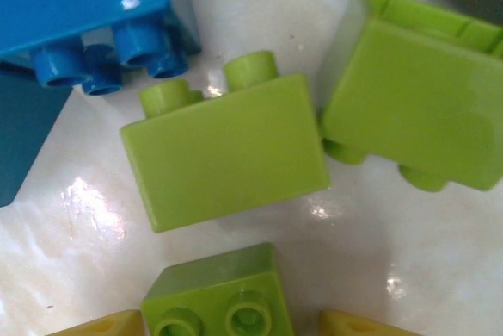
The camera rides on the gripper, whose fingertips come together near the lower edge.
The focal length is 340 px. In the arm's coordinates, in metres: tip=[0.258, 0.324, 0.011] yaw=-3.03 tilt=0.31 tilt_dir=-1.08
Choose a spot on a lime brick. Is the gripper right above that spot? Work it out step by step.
Lime brick: at (215, 314)
Where the gripper would land: (230, 327)
Error right in the image: about -0.001 m
Error up in the image: about 0.013 m
Image right, in the arm's axes = (cos(yaw), sin(yaw)) = (cos(-3.03), sin(-3.03)) = (-0.994, -0.111)
Image up, in the arm's axes = (-sin(yaw), cos(yaw)) = (0.111, -0.994)
Move = error right * image right + error up * image up = -0.001 * (-0.994, -0.111) + 0.013 * (0.111, -0.994) = (0.002, -0.013) m
New position = tip + move = (0.258, 0.324) + (0.002, -0.013) = (0.260, 0.311) m
Distance to move = sqrt(0.002^2 + (-0.013)^2) = 0.013 m
Lined up (within 0.02 m)? 0.013 < 0.02, so yes
